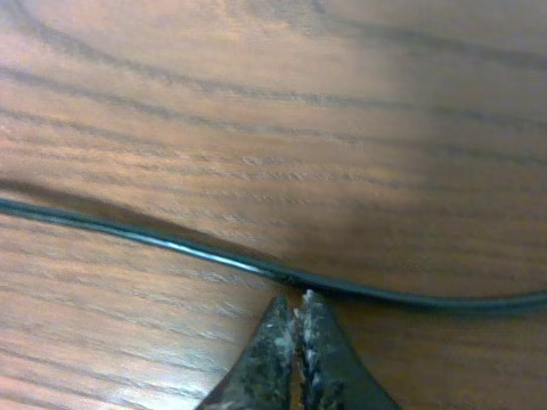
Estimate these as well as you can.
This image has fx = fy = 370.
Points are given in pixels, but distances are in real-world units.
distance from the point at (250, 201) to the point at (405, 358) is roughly 6.1 centimetres
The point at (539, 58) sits 10.6 centimetres from the camera.
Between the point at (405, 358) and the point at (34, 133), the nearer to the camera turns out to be the point at (405, 358).
